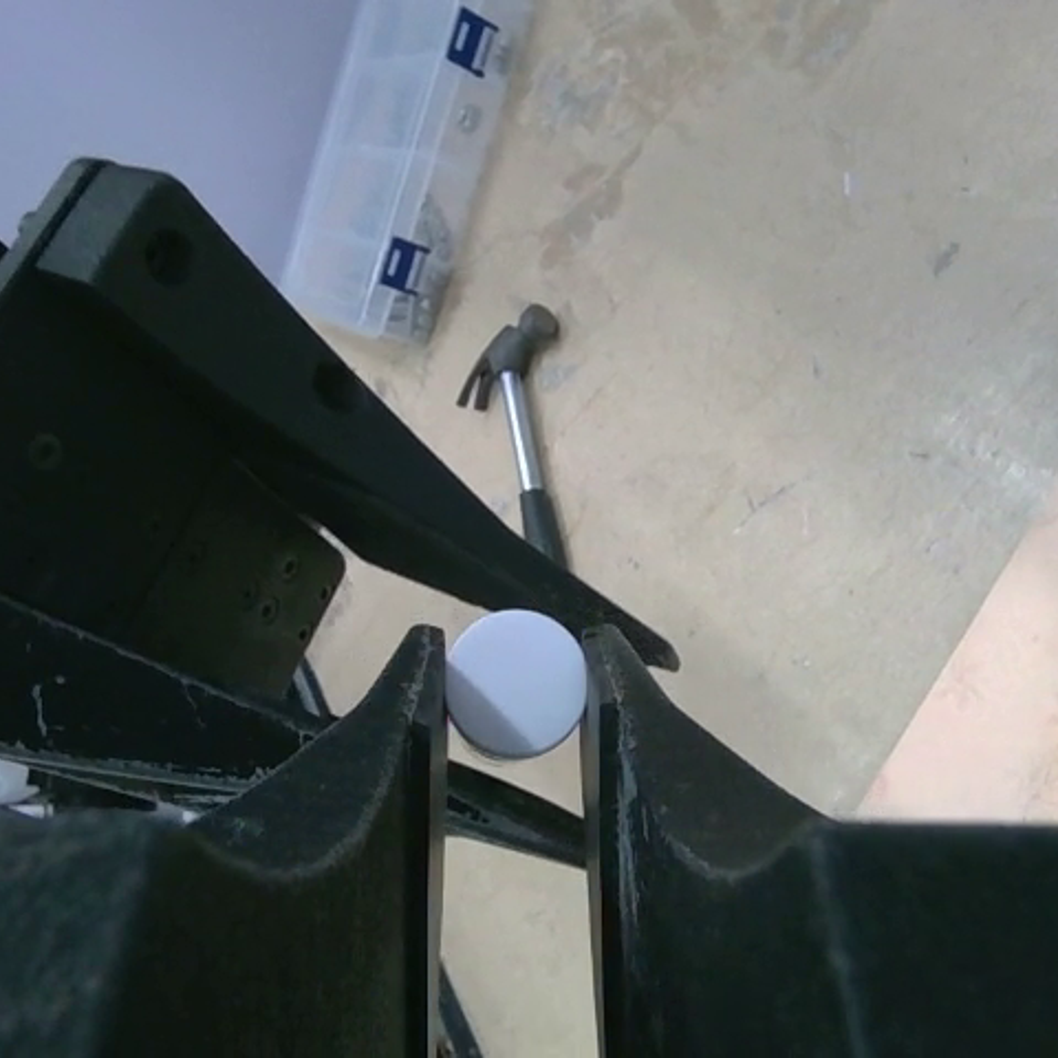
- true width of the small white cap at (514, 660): 2 centimetres.
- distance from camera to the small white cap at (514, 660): 13 centimetres.
